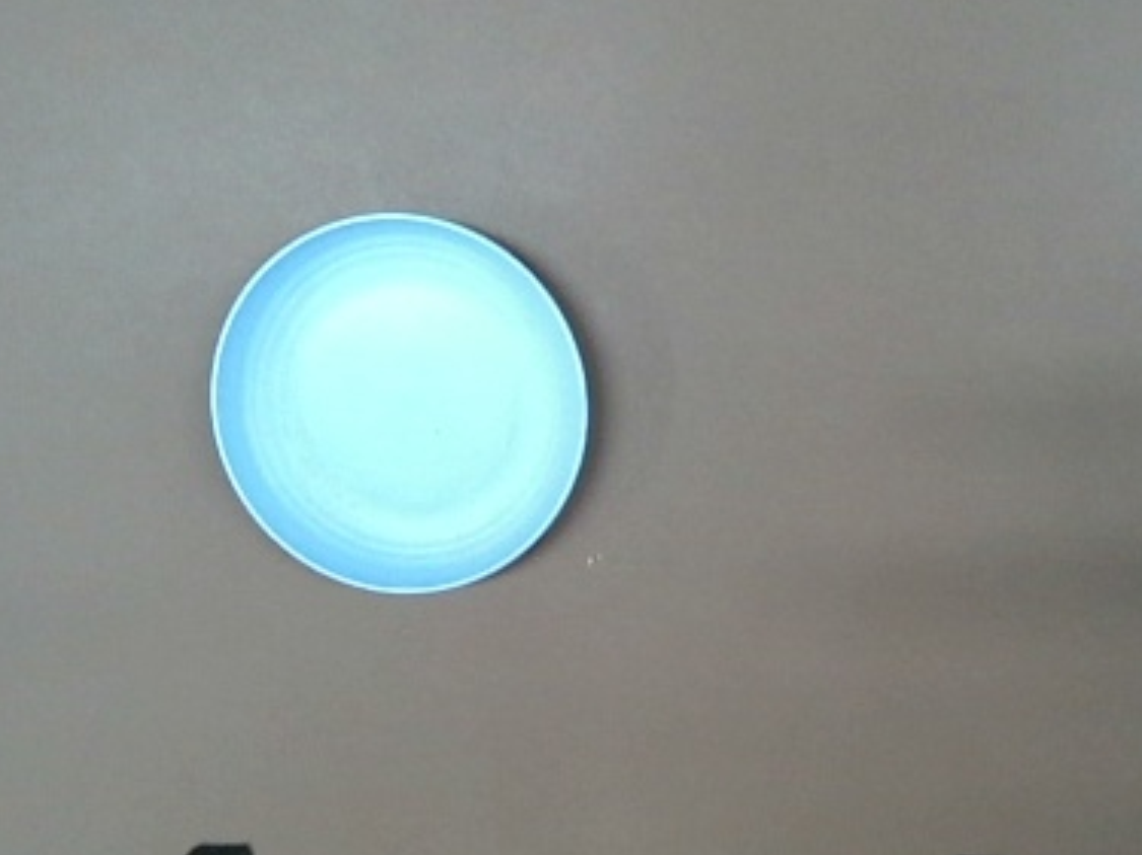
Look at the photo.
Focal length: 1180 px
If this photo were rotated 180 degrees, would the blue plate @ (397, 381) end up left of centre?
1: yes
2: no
2
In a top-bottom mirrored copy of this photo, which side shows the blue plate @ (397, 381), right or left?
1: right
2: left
2
